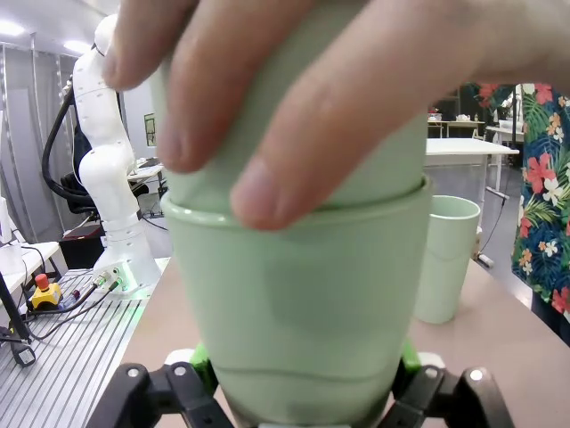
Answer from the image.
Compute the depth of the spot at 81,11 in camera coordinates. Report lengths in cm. 235.1 centimeters
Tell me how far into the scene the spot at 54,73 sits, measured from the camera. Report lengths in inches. 131.2 inches
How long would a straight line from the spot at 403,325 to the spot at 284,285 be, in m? 0.038 meters
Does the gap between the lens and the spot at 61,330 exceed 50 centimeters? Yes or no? Yes
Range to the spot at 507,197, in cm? 348.4 centimeters
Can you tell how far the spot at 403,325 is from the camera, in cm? 8.2 centimeters
